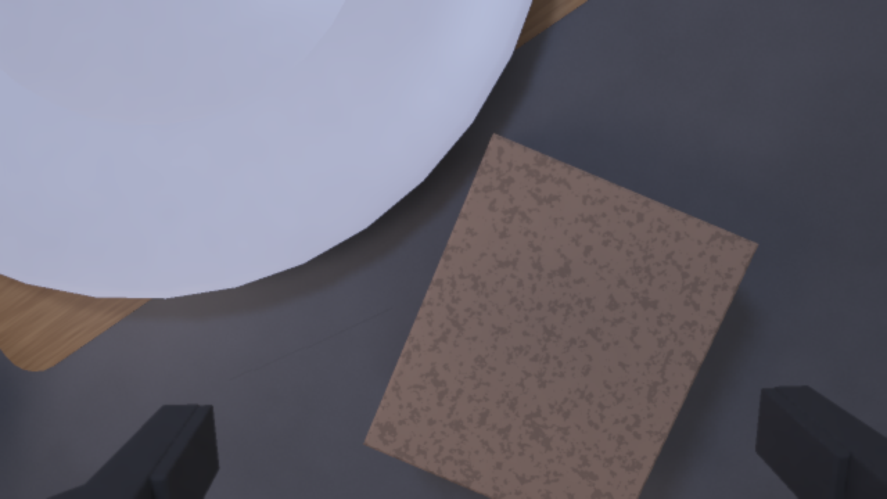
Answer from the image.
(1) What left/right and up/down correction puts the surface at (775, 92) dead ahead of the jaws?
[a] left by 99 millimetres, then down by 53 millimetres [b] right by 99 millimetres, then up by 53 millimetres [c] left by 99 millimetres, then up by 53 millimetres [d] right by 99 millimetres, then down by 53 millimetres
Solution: b
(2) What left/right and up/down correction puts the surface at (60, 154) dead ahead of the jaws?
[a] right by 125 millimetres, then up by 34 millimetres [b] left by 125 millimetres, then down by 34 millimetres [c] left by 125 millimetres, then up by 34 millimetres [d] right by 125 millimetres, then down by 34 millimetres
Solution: c
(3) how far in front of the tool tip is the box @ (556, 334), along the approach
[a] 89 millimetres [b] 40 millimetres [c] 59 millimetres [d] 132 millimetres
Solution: c
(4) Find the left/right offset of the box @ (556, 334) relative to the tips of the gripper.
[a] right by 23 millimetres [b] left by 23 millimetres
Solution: a
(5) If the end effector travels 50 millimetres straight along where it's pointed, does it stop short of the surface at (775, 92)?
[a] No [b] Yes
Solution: b
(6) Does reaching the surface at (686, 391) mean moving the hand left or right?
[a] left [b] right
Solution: b
